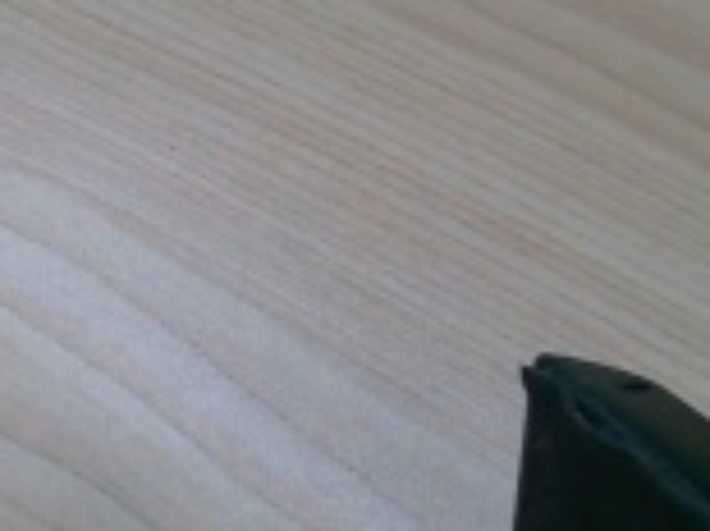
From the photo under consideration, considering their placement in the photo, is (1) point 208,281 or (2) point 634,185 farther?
(2) point 634,185

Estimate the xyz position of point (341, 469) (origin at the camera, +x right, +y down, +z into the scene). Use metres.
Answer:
(-0.002, 0.031, 0.153)

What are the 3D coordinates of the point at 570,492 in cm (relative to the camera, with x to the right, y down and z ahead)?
(1.9, 2.1, 9.4)

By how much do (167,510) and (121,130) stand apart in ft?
0.255

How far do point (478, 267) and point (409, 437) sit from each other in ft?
0.117

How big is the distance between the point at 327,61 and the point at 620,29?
0.059 metres

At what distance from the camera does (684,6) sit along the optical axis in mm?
224

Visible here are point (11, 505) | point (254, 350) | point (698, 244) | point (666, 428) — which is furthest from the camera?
point (698, 244)

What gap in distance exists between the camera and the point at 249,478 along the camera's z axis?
0.151 metres

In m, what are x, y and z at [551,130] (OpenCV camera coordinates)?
(0.035, -0.025, 0.200)

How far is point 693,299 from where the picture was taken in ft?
0.592

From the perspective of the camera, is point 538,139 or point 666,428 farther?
point 538,139

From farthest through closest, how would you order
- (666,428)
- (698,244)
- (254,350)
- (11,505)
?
1. (698,244)
2. (254,350)
3. (11,505)
4. (666,428)

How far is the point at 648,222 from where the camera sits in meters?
0.189

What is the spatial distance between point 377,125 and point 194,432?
0.240 ft

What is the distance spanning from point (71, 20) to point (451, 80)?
0.078 metres

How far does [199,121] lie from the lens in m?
0.192

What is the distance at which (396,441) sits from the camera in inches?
6.19

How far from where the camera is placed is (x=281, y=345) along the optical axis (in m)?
0.165

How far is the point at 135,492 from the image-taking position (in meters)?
0.147

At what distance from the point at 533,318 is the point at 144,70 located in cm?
8.9

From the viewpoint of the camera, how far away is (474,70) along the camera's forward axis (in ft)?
0.680

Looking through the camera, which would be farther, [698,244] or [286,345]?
[698,244]
